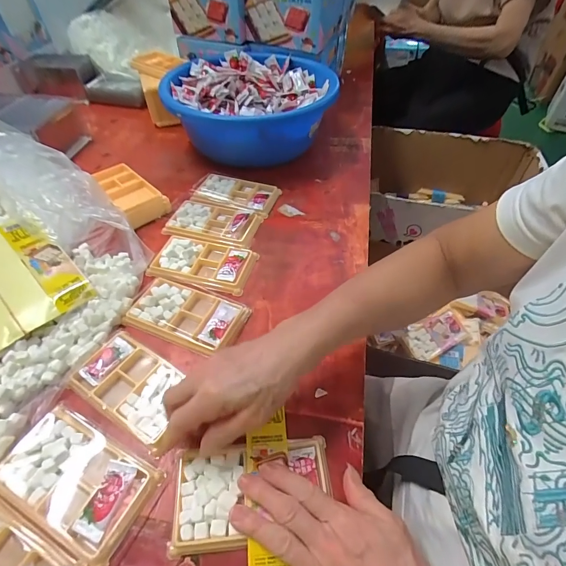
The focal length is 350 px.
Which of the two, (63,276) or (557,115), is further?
(557,115)

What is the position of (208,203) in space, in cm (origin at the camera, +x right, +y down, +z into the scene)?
(-12.3, -13.0, 57.6)

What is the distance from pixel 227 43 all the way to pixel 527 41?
3.121 feet

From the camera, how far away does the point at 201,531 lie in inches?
11.19

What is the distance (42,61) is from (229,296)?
809 millimetres

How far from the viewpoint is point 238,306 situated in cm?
43.9

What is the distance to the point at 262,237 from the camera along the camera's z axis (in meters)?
0.535

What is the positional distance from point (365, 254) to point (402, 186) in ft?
2.256

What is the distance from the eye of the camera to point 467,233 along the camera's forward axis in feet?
1.090

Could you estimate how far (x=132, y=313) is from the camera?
423mm

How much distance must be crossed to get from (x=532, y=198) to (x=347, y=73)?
0.899 meters

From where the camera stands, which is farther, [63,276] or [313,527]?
[63,276]

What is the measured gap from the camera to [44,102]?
27.27 inches

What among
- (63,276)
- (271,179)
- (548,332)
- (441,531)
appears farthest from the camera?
(271,179)

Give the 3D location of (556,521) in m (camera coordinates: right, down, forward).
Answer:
(0.144, 0.125, 0.184)

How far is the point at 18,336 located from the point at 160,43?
0.981 metres

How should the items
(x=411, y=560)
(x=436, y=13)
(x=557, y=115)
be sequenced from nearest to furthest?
(x=411, y=560)
(x=436, y=13)
(x=557, y=115)

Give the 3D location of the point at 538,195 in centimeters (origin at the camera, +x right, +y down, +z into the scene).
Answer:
(19.0, -6.5, 26.1)

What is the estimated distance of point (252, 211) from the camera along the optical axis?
56.4 centimetres

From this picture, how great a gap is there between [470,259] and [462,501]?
7.98 inches

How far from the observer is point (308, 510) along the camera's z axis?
11.04 inches

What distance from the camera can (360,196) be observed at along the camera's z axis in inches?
23.86
